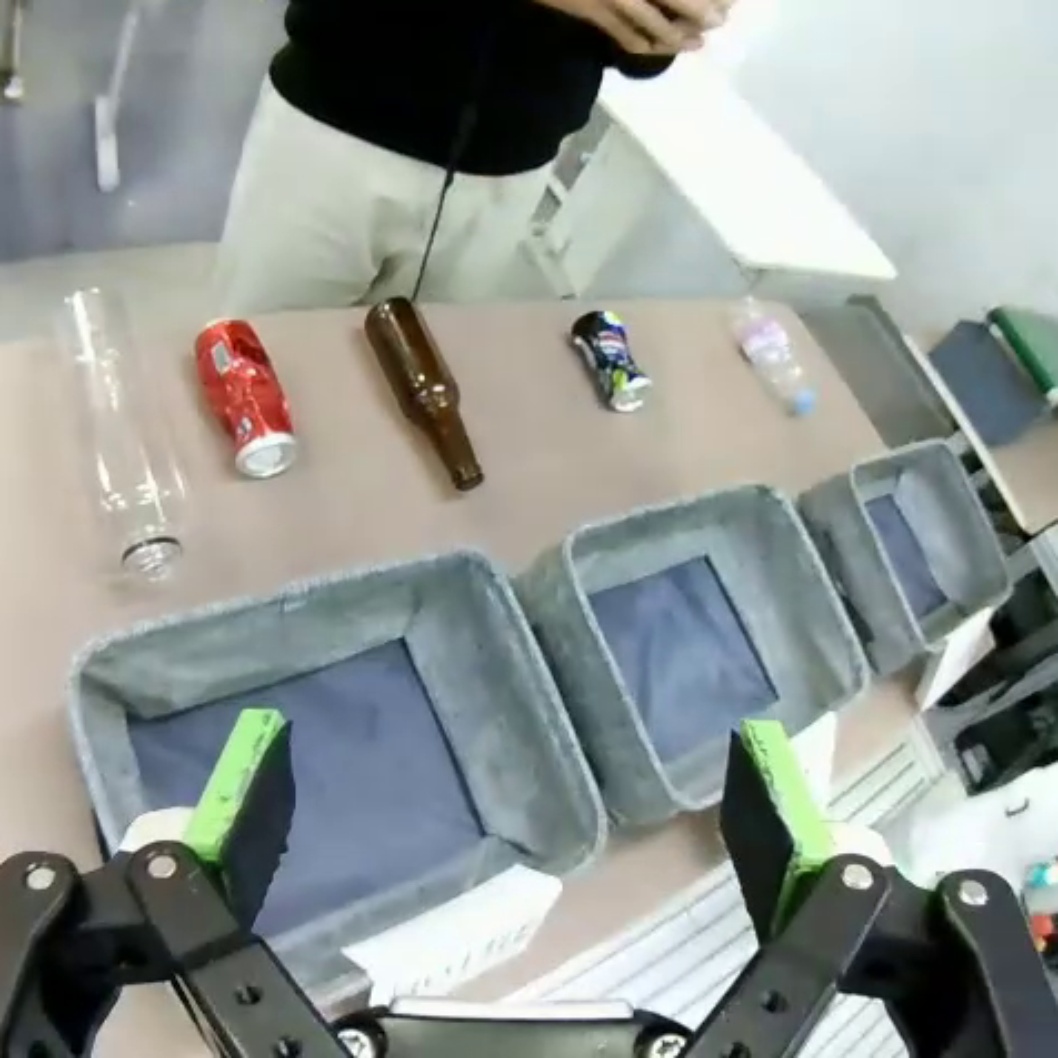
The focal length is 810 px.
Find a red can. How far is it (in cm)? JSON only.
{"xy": [245, 392], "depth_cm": 60.9}
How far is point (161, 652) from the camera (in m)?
0.436
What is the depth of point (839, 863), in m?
0.102
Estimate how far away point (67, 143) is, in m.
1.904
